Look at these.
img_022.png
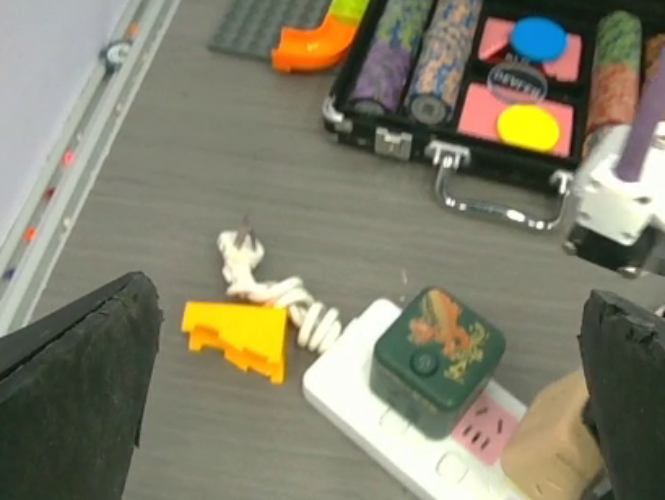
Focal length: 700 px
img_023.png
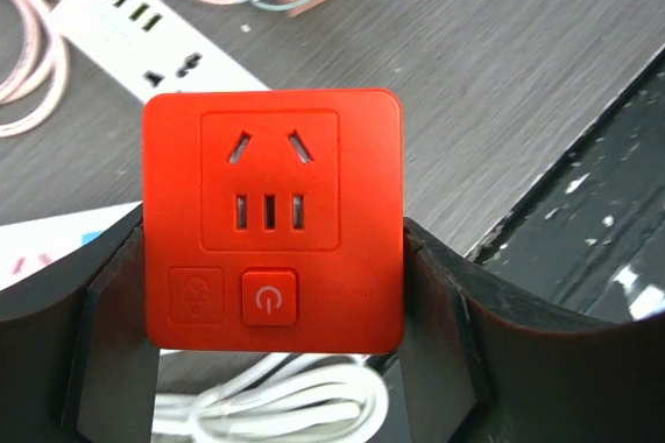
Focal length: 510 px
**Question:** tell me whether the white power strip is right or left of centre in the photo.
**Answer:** Left

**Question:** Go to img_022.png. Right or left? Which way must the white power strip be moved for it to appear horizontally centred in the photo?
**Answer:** Left

